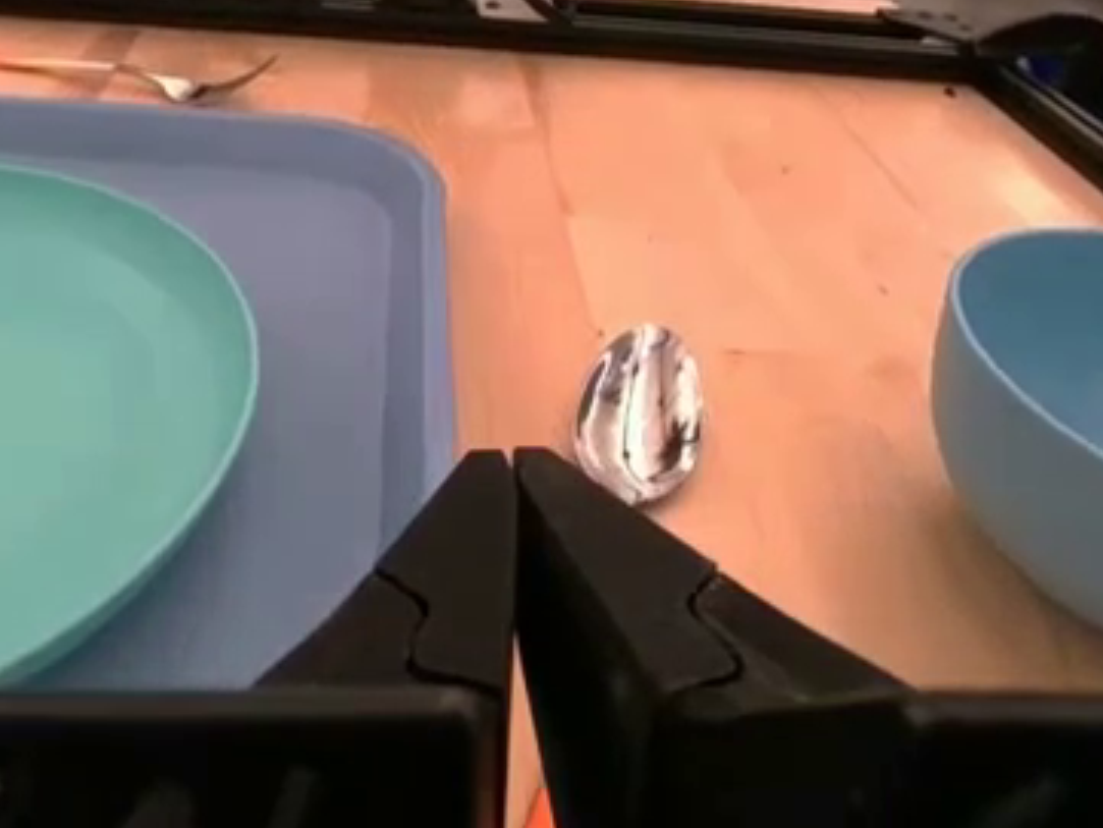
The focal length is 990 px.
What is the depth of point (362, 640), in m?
0.06
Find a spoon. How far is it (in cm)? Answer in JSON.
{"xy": [637, 423], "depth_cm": 31.1}
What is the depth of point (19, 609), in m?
0.26
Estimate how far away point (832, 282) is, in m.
0.43
